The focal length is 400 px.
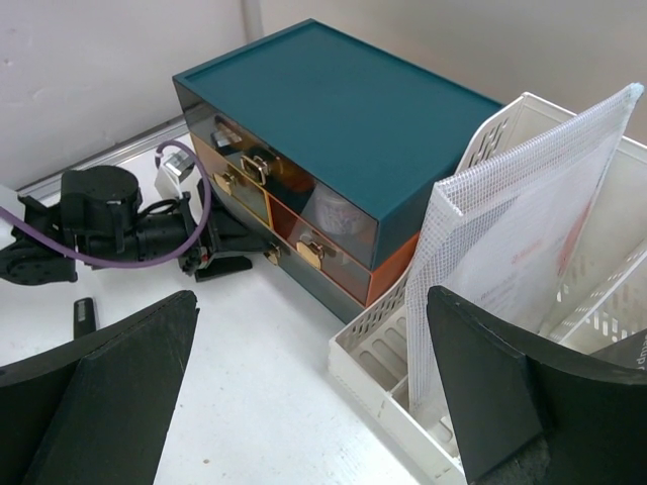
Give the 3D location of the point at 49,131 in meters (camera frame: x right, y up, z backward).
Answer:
(-0.521, 0.214, -0.745)

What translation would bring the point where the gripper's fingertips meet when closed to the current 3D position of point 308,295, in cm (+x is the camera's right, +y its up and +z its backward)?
(-1.8, -5.0, -40.7)

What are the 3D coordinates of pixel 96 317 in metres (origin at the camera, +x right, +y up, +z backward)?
(-0.308, -0.097, -0.532)

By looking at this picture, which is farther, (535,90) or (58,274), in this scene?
(535,90)

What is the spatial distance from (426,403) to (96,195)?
1.276 feet

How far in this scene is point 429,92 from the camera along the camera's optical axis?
45.3 centimetres

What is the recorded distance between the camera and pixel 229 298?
55.3 centimetres

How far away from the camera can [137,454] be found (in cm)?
10.2

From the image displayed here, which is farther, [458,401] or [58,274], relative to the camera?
[58,274]

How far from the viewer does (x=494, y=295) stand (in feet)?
1.096

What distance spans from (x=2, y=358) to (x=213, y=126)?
15.53 inches

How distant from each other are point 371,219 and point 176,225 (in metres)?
0.244

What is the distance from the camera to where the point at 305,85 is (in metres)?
0.463

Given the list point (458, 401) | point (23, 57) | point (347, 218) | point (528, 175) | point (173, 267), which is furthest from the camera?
point (23, 57)

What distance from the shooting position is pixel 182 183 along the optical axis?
497 millimetres

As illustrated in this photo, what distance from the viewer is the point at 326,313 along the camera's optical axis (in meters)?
0.538

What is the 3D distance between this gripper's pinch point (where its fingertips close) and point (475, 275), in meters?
0.187

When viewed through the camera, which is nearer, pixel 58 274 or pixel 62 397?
pixel 62 397

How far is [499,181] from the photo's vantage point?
25.8 cm

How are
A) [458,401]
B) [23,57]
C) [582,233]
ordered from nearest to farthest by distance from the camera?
[458,401], [582,233], [23,57]

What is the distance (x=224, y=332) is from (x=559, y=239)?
1.306 feet

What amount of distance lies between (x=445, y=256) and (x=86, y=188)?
0.349m

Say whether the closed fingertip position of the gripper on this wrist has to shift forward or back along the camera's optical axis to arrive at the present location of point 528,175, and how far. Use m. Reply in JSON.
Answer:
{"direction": "forward", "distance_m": 0.120}

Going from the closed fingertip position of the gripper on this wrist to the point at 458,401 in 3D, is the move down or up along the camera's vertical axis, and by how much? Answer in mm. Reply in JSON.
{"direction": "down", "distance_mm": 27}

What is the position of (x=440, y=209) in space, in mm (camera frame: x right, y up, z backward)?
(68, 21, -236)

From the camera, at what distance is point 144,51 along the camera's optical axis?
77.9cm

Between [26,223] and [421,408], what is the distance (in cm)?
42.4
